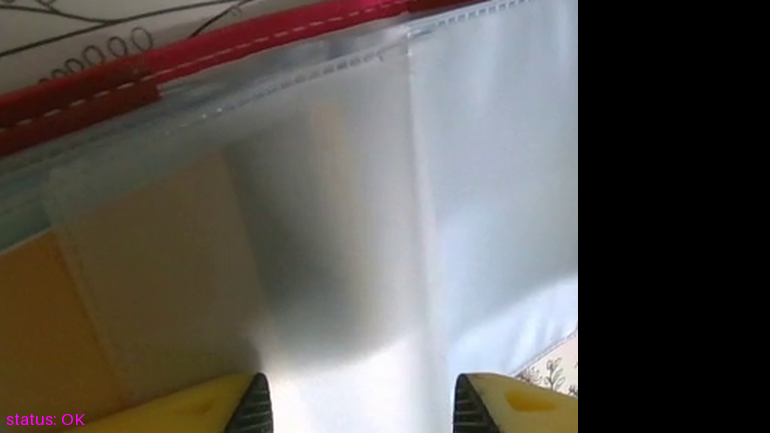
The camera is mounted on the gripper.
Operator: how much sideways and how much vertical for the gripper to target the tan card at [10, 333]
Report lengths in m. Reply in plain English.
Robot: About 0.041 metres left and 0.025 metres up.
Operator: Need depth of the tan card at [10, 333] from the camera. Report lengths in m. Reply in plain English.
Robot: Roughly 0.069 metres from the viewpoint.
